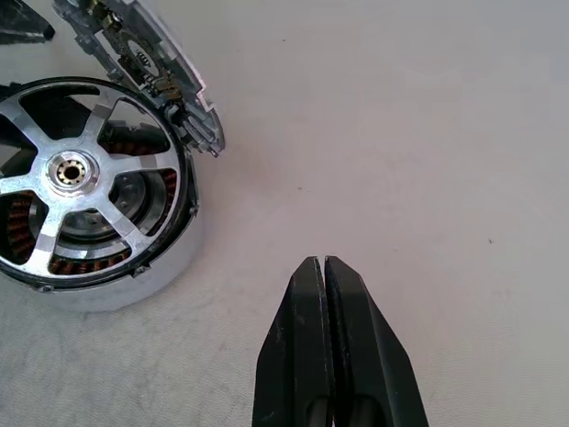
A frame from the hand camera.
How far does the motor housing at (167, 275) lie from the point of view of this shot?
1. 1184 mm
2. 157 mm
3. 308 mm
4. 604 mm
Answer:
2.
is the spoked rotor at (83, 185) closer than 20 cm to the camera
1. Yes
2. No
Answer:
1.
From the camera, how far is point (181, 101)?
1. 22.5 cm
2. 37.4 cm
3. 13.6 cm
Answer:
3.
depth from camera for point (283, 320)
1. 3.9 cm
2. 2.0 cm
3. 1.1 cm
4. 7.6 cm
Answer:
4.
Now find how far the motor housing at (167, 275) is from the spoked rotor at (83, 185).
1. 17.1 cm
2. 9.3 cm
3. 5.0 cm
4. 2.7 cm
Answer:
3.
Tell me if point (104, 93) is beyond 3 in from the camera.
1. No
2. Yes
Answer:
2.
